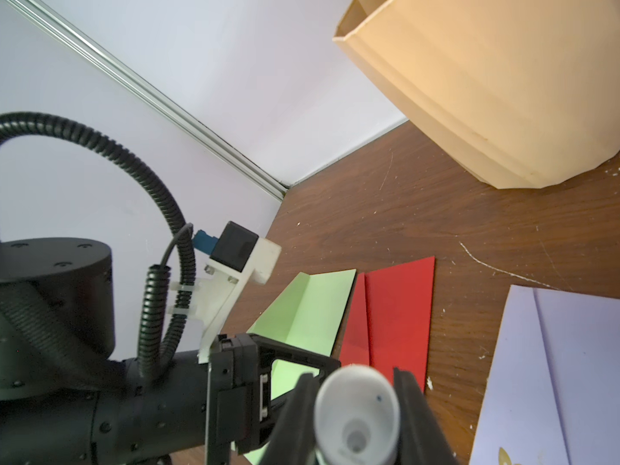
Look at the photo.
the spot at [576, 189] depth from viewpoint ... 21 centimeters
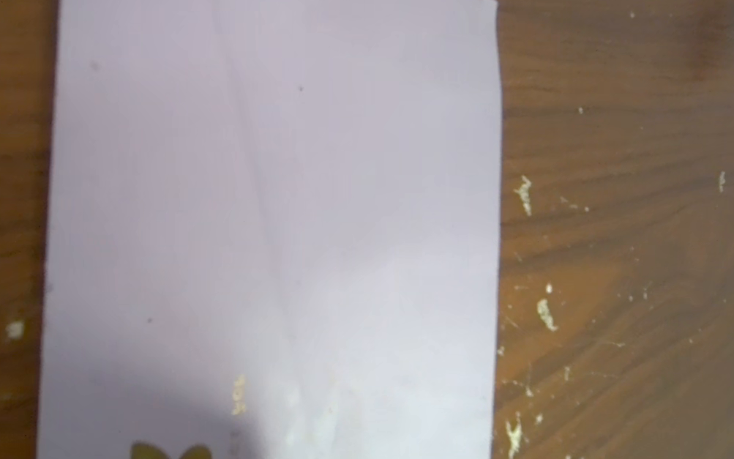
the spot at [537, 20] depth from viewpoint ... 16 centimeters
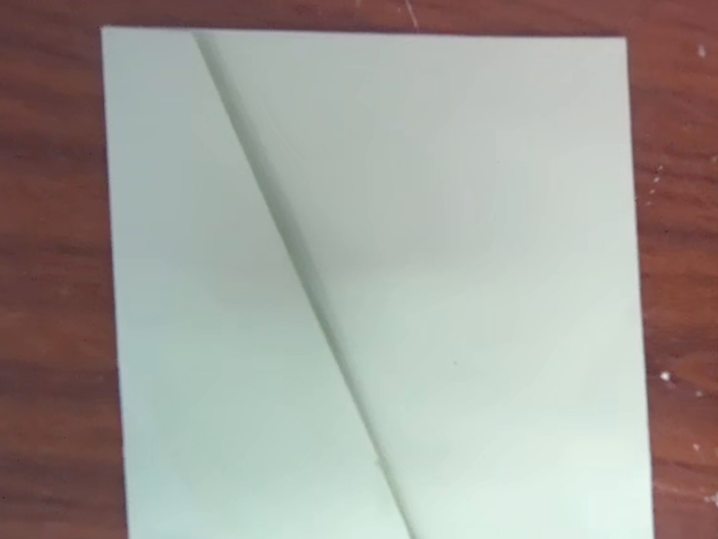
the green envelope at [474, 226] depth from viewpoint ... 14 centimeters
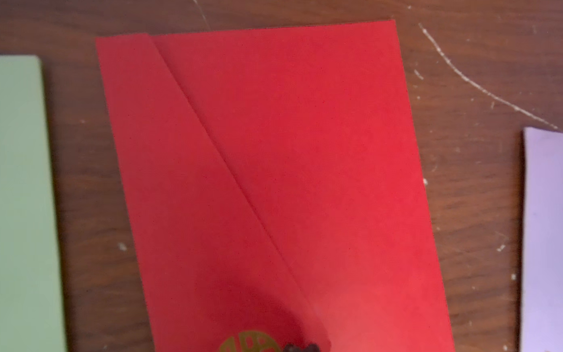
the red envelope at [308, 163] depth from viewpoint ... 10 centimeters
